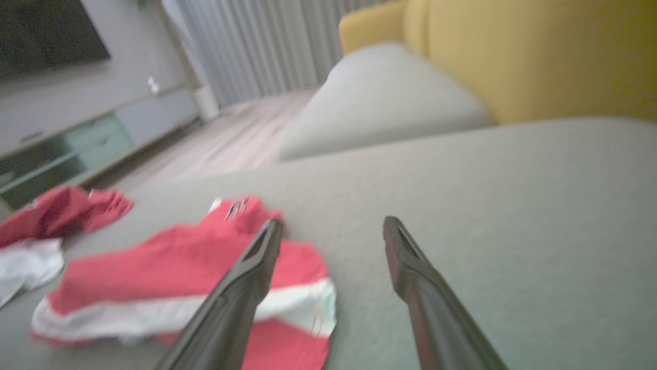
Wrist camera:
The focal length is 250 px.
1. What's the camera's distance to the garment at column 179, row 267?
20.4 centimeters
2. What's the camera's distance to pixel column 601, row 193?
22.6 centimeters
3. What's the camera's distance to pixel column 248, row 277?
8.0 centimeters
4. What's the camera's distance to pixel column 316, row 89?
328.5 centimeters
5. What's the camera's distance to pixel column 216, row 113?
326.9 centimeters
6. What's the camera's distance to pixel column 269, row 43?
335.3 centimeters
